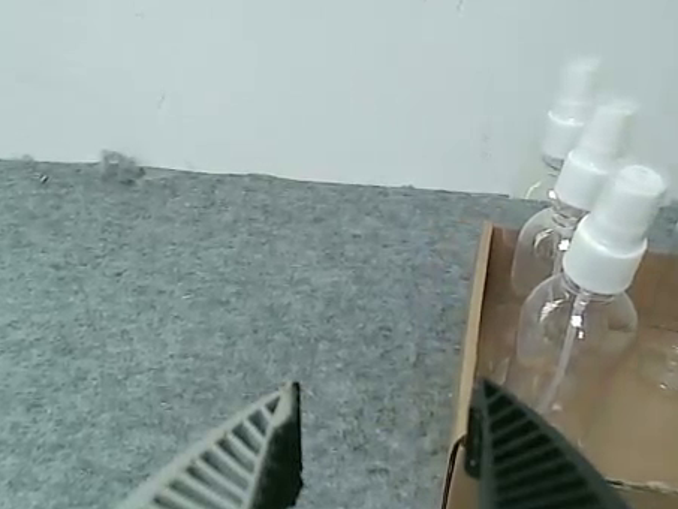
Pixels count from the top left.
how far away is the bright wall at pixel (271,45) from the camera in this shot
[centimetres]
49.7 cm
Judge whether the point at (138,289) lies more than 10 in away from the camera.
yes
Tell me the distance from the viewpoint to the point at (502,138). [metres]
0.516 m
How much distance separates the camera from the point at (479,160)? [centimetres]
52.8 cm
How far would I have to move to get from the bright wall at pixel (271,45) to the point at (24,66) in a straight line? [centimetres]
19.0 cm
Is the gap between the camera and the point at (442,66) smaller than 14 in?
no
